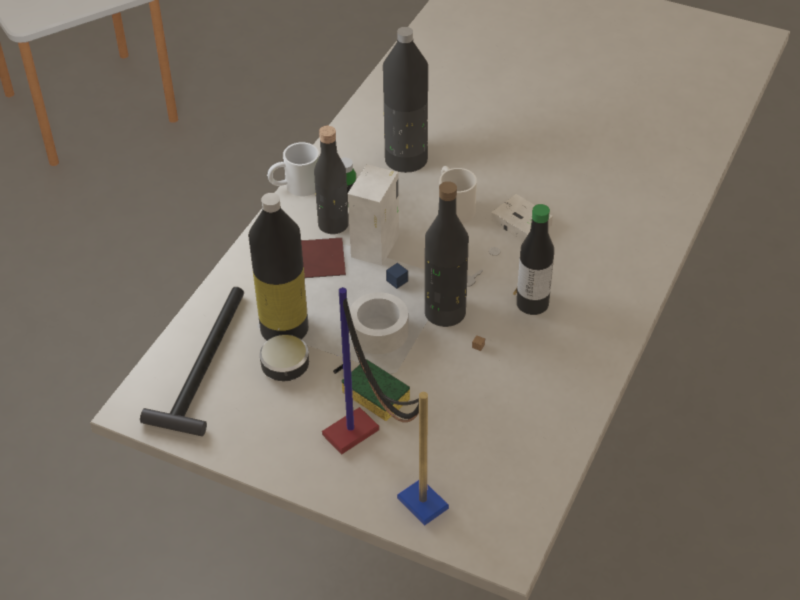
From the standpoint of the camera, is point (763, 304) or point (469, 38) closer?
point (469, 38)

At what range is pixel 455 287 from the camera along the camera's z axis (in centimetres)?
233.8

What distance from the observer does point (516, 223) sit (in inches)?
100.63

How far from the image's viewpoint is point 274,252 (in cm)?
221.2

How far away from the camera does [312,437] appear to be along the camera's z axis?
7.341ft

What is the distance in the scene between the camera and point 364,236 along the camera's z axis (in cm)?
247.7

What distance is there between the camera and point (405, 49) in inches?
98.98

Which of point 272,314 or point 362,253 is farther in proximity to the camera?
point 362,253

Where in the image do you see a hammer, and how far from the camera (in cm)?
[195, 376], 230.0 cm

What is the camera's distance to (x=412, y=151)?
2662 mm

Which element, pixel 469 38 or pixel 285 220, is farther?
pixel 469 38

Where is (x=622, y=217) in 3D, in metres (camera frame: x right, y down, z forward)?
(0.433, -0.161, 2.603)

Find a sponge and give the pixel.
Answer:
[386,384]

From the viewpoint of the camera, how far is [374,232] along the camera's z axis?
2459 millimetres

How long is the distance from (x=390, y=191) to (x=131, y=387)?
582 mm

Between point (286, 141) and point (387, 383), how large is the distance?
1.818 meters

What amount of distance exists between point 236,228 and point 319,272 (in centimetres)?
124.4

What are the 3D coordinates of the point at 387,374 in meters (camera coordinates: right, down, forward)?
(-0.021, 0.128, 2.288)

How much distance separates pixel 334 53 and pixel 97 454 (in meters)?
1.665
